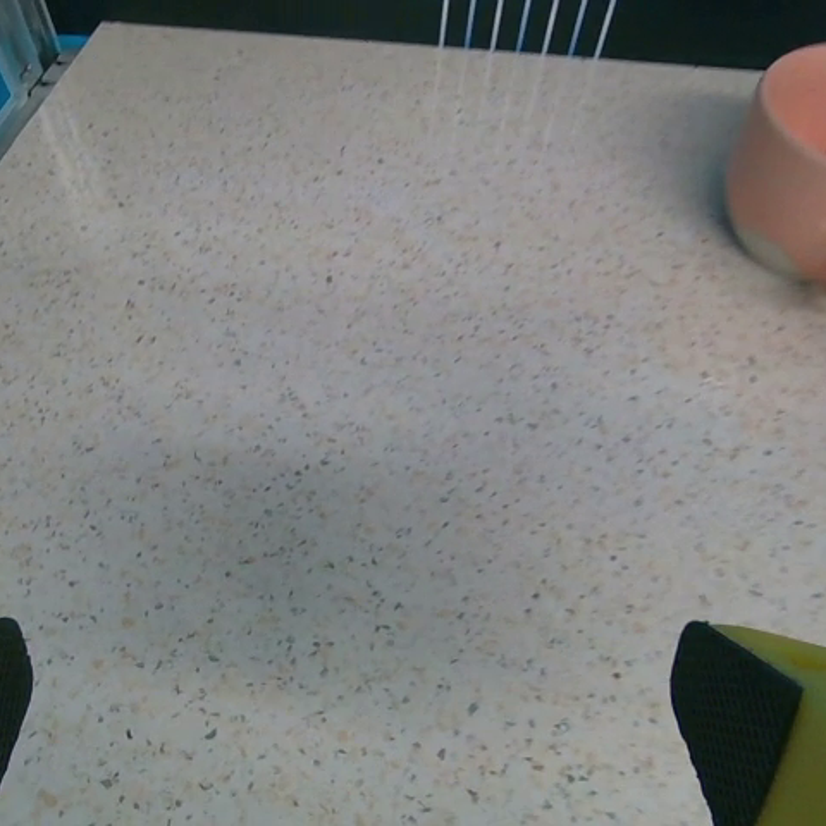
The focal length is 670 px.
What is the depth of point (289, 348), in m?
0.328
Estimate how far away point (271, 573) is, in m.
0.264
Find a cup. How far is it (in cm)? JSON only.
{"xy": [823, 172], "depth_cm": 28.5}
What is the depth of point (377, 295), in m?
0.348
